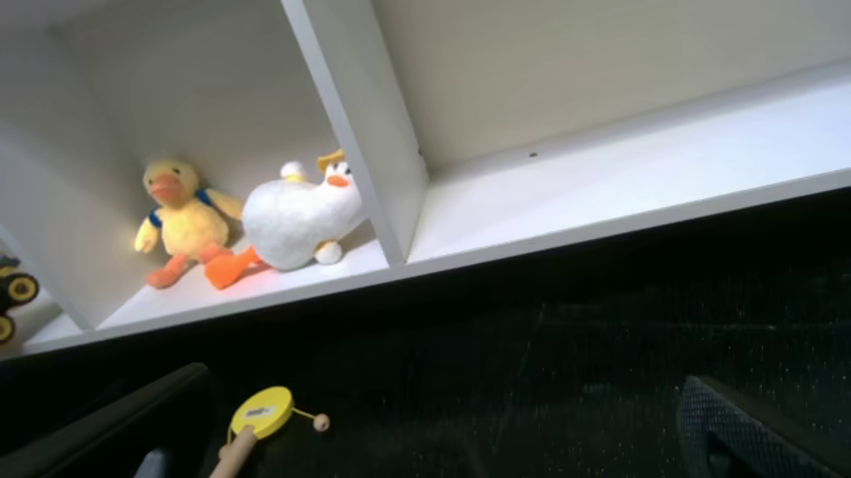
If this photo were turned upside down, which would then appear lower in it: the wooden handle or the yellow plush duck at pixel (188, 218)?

the yellow plush duck

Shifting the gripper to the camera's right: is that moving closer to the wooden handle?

no

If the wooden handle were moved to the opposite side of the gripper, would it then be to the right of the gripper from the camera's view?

yes

